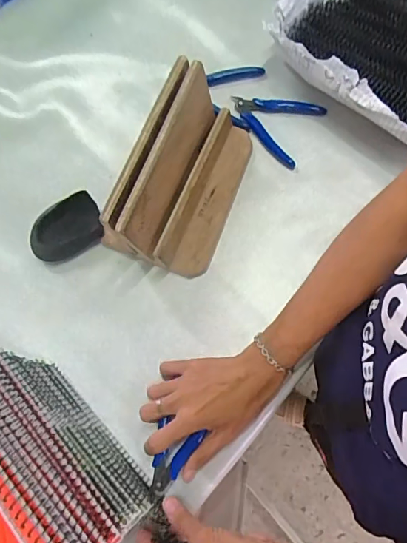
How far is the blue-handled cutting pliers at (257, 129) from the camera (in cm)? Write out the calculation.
Opposite edges: (234, 112), (327, 112)
Real span parallel to the image plane ≈ 11.9 cm
Span in the image = 327 - 234 = 93 px
Focal length ≈ 430 px
Depth = focal length · real span / span in the image = 430 · 11.9 / 93 = 55.0 cm
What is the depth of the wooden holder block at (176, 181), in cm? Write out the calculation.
Opposite edges: (202, 65), (127, 255)
Real span parallel to the image plane ≈ 23.0 cm
Span in the image = √((202 - 127)² + (255 - 65)²) = 204 px
Depth = focal length · real span / span in the image = 430 · 23.0 / 204 = 48.5 cm
